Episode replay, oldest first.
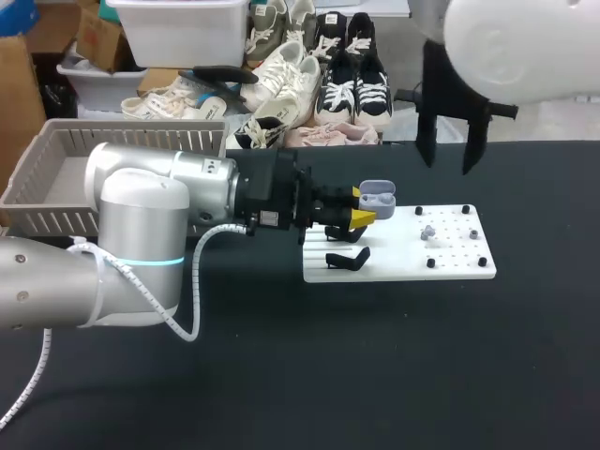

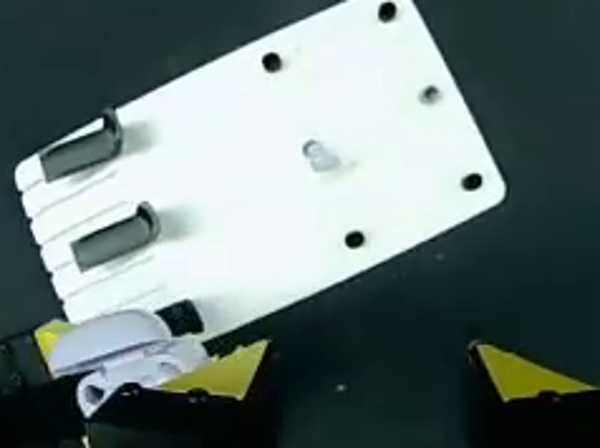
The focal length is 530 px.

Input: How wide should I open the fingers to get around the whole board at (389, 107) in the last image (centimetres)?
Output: 16.0 cm
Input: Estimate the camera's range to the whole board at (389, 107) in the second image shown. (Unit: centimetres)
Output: 33.2 cm
